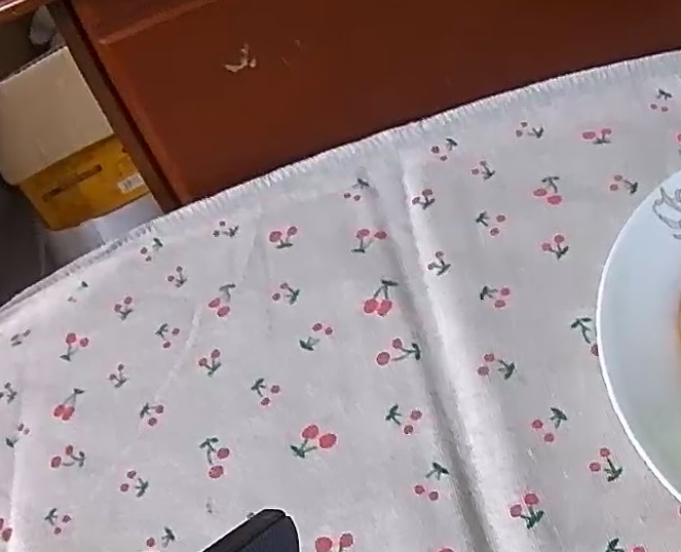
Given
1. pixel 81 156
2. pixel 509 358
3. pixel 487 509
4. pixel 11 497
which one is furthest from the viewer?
pixel 81 156

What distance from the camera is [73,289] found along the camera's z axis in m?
0.389

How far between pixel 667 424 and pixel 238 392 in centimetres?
17.0

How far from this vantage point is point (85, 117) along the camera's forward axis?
19.26 inches

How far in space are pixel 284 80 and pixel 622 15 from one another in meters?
0.167

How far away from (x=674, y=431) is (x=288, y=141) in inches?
9.28

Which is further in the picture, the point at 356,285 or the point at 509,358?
the point at 356,285

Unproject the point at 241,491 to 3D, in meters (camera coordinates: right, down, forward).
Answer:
(-0.039, 0.080, 0.281)

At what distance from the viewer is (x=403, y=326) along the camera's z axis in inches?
12.04

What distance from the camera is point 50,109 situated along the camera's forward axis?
19.01 inches

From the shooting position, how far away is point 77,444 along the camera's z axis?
0.322 metres

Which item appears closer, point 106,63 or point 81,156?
point 106,63

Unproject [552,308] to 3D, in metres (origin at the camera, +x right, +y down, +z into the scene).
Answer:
(0.081, 0.012, 0.287)

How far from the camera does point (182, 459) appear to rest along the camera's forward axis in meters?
0.300

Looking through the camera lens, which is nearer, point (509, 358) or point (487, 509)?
point (487, 509)

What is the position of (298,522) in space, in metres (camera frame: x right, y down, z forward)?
(-0.017, 0.087, 0.265)

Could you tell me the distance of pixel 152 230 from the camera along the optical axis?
1.275 ft

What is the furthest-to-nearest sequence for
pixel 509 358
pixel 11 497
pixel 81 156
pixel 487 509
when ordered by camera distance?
pixel 81 156 > pixel 11 497 > pixel 509 358 > pixel 487 509

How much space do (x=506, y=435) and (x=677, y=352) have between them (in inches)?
2.64

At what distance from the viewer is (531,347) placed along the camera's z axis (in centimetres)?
27.8

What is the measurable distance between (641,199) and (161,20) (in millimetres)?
225

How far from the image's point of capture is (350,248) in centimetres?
34.2

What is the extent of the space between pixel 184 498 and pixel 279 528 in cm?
17.3
